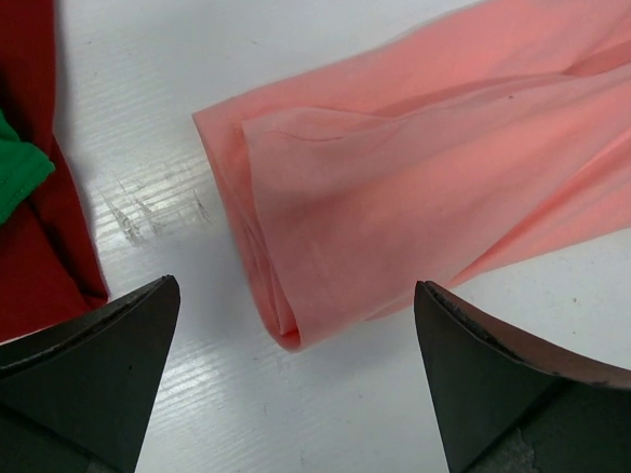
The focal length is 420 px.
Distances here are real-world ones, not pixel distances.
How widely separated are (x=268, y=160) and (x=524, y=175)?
0.486 ft

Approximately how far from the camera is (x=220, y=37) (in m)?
0.220

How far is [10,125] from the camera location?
17.4cm

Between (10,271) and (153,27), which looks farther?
(153,27)

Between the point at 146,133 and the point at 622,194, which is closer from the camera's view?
the point at 146,133

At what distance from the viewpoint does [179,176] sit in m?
0.222

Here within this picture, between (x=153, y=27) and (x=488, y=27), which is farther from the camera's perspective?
(x=488, y=27)

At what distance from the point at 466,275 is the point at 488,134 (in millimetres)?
81

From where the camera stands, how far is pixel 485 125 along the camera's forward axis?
221 millimetres

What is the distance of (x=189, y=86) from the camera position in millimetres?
219

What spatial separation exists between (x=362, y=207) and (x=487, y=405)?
0.154 meters

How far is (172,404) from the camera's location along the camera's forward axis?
0.761 feet

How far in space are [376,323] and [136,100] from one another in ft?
0.592

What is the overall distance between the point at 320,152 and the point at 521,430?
0.520ft

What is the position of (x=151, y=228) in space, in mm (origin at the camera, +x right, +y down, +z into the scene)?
(-86, -4, 221)

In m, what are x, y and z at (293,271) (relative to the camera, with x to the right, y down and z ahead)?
(-0.011, 0.018, 0.216)

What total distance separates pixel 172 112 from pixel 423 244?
0.149m

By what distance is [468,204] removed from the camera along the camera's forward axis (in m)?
0.237

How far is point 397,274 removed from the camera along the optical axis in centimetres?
21.8

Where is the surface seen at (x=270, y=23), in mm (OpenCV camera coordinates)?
(-24, -114, 224)

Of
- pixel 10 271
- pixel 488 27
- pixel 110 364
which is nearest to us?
pixel 110 364

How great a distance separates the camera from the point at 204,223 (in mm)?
227

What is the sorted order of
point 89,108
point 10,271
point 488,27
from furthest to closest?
point 488,27 > point 89,108 > point 10,271
